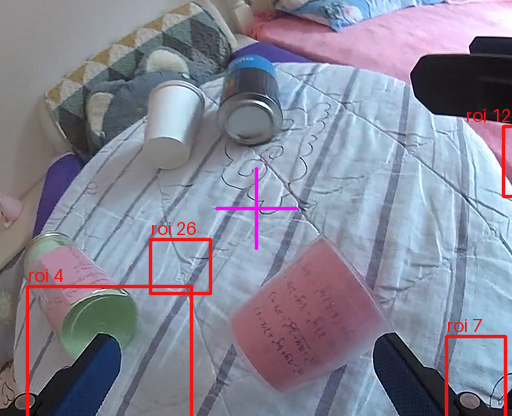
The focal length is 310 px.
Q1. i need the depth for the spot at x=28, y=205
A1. 1.074 m.

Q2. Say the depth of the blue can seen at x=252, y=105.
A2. 0.281 m, roughly.

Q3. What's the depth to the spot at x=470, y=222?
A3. 0.180 m.

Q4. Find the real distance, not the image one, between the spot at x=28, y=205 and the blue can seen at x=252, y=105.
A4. The distance is about 1.272 m.

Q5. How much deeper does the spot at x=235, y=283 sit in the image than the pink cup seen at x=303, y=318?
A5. Depth difference is 0.086 m.

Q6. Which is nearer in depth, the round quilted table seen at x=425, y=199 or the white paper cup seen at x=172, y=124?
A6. It looks like the round quilted table is nearer.

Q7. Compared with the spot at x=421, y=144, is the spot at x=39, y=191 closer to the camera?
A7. No

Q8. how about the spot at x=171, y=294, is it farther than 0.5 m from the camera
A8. No

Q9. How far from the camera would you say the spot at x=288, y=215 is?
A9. Looks like 0.242 m.

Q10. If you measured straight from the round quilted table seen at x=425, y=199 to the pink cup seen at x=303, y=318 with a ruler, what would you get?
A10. They're about 0.143 m apart.

